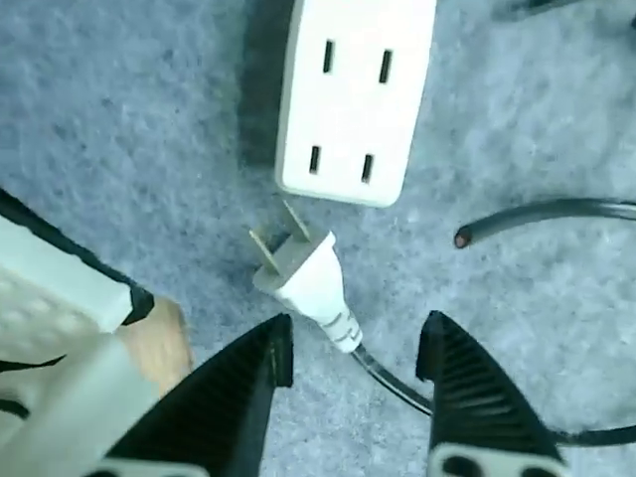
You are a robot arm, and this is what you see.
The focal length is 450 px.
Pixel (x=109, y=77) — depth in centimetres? 11.1
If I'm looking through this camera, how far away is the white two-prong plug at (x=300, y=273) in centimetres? 11.0
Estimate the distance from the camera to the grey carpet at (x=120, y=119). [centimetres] 11.5
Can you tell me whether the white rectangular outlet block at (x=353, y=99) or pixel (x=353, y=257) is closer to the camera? white rectangular outlet block at (x=353, y=99)
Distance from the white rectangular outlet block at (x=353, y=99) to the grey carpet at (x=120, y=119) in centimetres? 6.2
